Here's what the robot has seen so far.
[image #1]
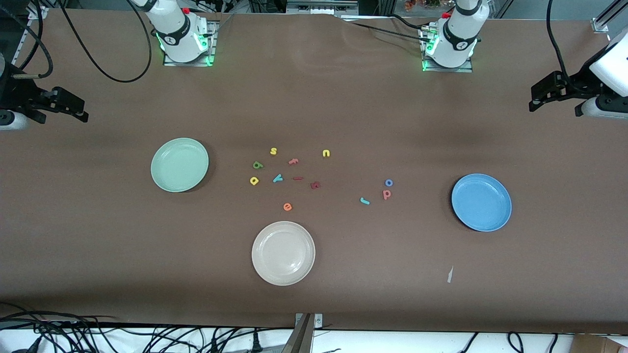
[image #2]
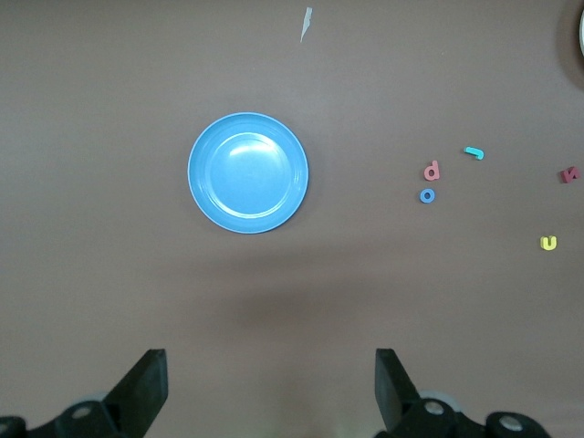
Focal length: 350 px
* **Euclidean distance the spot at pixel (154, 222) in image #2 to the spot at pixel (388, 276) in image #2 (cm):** 43
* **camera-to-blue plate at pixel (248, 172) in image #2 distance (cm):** 60
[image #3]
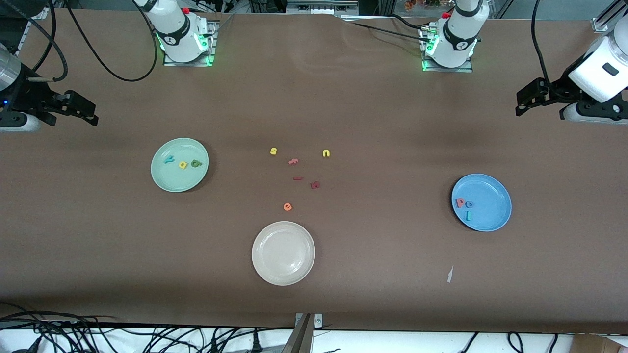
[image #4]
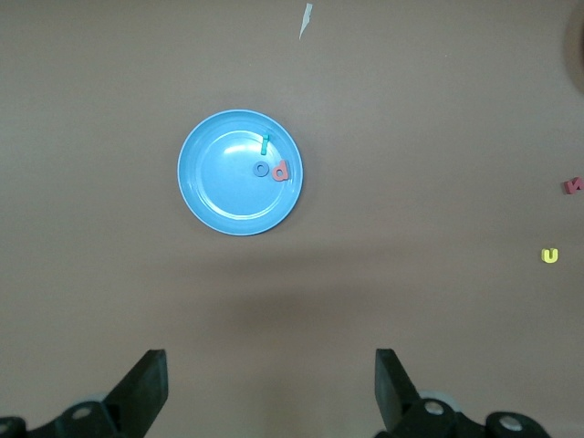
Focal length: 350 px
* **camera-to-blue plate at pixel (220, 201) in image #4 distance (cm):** 58
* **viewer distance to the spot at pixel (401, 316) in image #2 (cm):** 64
